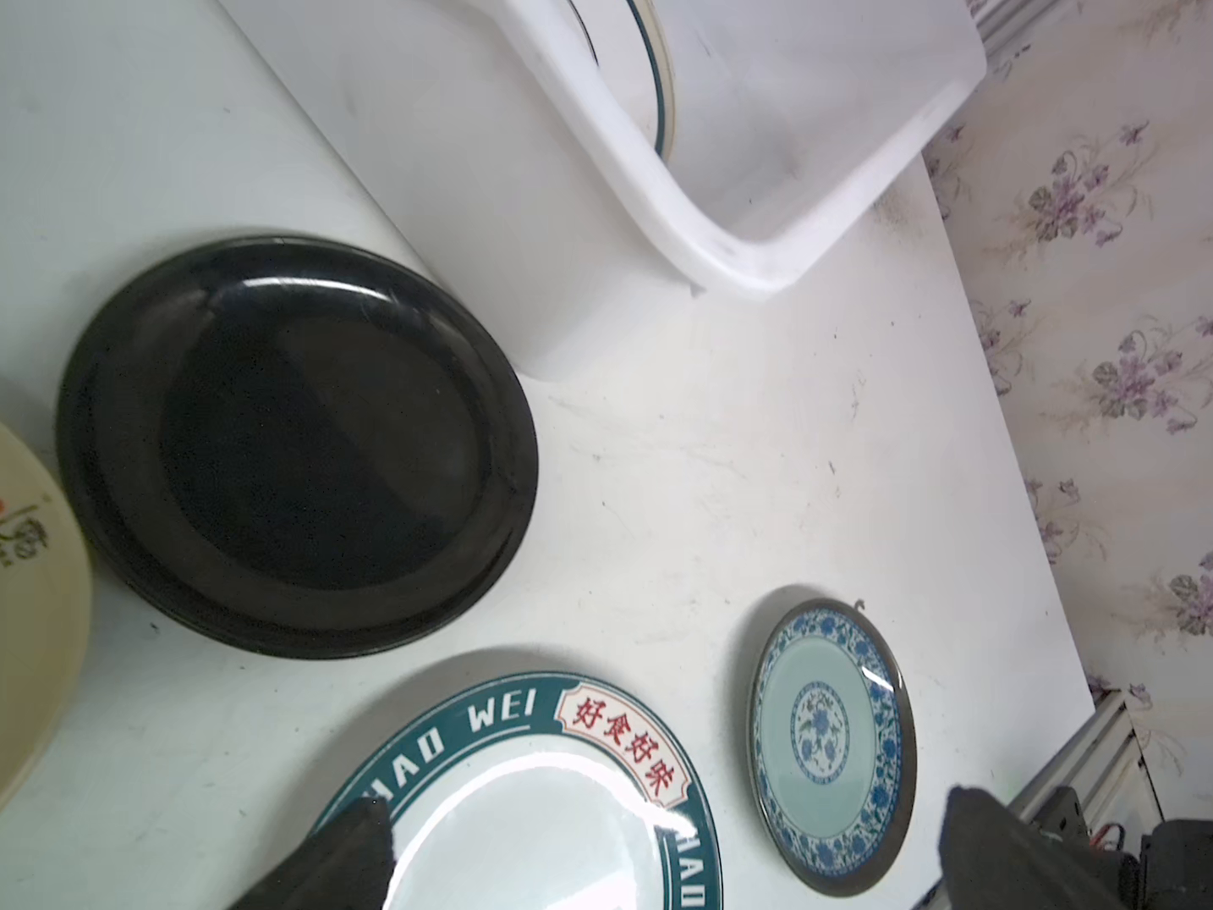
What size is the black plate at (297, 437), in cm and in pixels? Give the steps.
Physical size ~ 14.4 cm
Edge pixels: (250, 649), (343, 245)
Size in the image = sqrt((343 - 250)**2 + (649 - 245)**2) = 415 px
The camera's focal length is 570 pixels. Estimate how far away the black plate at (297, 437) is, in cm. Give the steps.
Distance from the camera = focal length * physical size / size in the image = 570 * 14.4 / 415 = 19.8 cm
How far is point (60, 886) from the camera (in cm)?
15.7
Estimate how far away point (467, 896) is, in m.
0.215
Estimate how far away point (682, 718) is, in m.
0.292
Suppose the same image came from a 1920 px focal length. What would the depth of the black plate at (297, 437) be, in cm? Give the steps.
Distance from the camera = focal length * physical size / size in the image = 1920 * 14.4 / 415 = 66.6 cm
